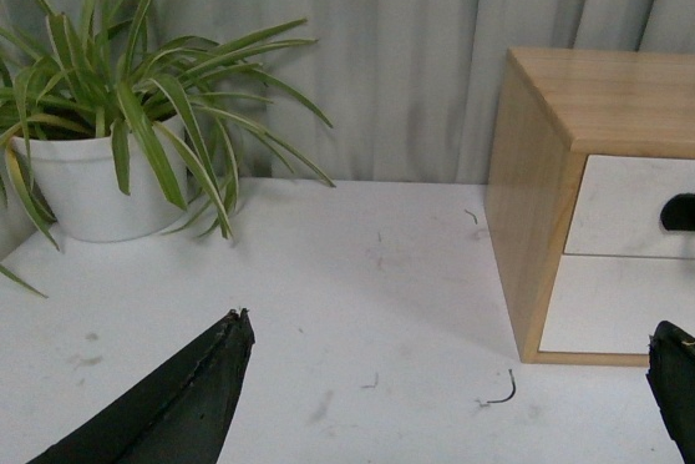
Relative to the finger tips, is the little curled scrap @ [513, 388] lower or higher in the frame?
In the frame, the little curled scrap @ [513, 388] appears lower than the finger tips.

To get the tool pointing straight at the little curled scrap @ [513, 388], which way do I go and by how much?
Needs 8.6 centimetres right and 26.0 centimetres down to point at the little curled scrap @ [513, 388].

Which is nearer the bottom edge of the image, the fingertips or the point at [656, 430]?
The point at [656, 430] is nearer the bottom of the image than the fingertips.

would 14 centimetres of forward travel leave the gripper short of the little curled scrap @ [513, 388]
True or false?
true

